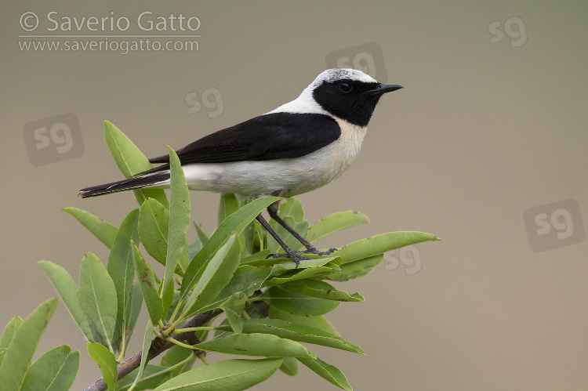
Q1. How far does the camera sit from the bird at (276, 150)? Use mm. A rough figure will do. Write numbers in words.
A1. Four hundred ten millimetres

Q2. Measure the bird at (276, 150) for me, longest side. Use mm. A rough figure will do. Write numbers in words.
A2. One hundred sixty-one millimetres

